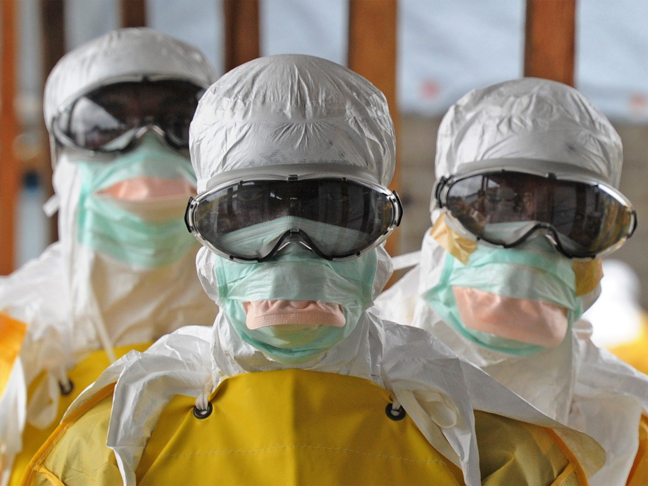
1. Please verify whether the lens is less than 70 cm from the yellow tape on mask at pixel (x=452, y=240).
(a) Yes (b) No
b
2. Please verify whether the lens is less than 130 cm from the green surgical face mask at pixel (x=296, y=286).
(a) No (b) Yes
b
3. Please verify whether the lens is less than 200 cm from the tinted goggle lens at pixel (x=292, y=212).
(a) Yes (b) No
a
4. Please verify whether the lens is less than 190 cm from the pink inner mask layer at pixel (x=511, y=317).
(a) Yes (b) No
a
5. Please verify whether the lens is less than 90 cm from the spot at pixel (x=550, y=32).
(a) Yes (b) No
b
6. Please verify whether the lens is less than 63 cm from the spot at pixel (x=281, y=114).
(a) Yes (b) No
b
